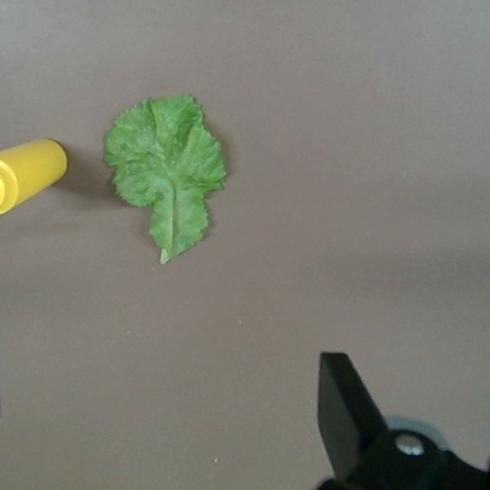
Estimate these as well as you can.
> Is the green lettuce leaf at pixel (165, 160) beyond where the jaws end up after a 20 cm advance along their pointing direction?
Yes.
